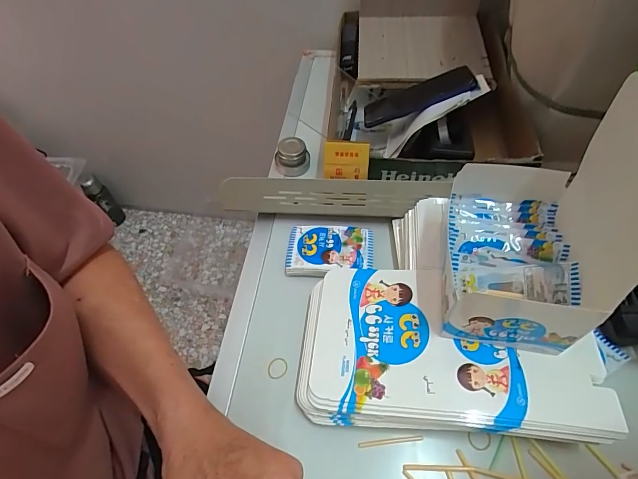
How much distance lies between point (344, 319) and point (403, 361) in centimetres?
7.0

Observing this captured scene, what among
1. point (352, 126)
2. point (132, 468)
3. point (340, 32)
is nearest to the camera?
point (132, 468)

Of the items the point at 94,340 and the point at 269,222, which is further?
the point at 269,222

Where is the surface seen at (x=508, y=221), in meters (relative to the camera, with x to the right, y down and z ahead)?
(0.187, -0.018, 0.369)

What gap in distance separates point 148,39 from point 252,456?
0.83 metres

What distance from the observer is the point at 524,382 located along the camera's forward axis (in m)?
0.32

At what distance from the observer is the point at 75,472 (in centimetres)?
26.0

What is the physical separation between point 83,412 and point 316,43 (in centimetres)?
64.9

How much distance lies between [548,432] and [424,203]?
254 millimetres

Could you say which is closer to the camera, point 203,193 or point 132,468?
point 132,468

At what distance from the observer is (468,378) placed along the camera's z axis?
32.4 cm

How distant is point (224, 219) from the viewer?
1.30m

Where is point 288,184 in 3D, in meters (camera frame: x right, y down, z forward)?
(-0.036, -0.067, 0.452)

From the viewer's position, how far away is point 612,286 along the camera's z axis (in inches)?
9.81

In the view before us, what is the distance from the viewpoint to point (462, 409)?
31.1cm

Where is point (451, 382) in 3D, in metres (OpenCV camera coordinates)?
(0.115, 0.124, 0.325)

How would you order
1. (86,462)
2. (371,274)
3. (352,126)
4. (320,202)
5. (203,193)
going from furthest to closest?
(203,193) → (352,126) → (320,202) → (371,274) → (86,462)

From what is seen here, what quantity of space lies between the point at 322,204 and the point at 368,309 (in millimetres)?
152

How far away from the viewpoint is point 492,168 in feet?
1.17

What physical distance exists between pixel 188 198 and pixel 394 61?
2.731ft

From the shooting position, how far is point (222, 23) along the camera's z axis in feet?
2.01

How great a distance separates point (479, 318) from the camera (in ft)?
1.00

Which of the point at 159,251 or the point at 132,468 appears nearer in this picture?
the point at 132,468
